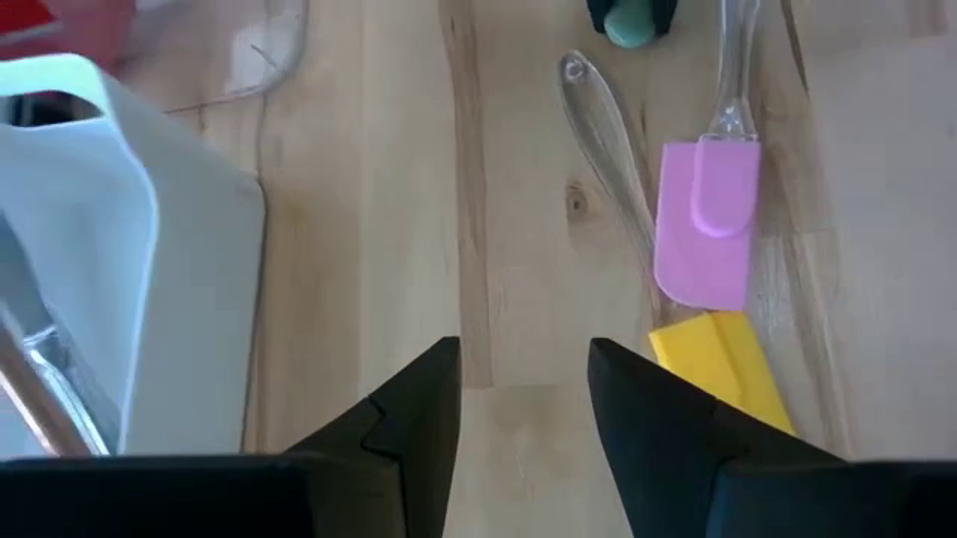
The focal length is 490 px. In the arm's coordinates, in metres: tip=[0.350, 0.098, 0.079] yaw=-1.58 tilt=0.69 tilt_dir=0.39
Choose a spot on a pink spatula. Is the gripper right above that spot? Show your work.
Pink spatula: at (705, 224)
Spot straight below the gripper: (571, 378)
Gap right in the picture ≈ 0.049 m
Gap up in the picture ≈ 0.048 m
Picture right, in the arm's axes = (cos(yaw), sin(yaw)) = (cos(-1.58), sin(-1.58)) = (-0.009, -1.000)
Picture up, in the arm's axes = (-sin(yaw), cos(yaw)) = (1.000, -0.009)
Move = gap right * picture right + gap up * picture up = 0.049 * (-0.009, -1.000) + 0.048 * (1.000, -0.009) = (0.048, -0.049) m
Goal = tip + move = (0.350, 0.098) + (0.048, -0.049) = (0.398, 0.049) m
Length of the move = sqrt(0.048^2 + (-0.049)^2) = 0.069 m
Lined up (within 0.02 m)? 0.069 >= 0.02, so no
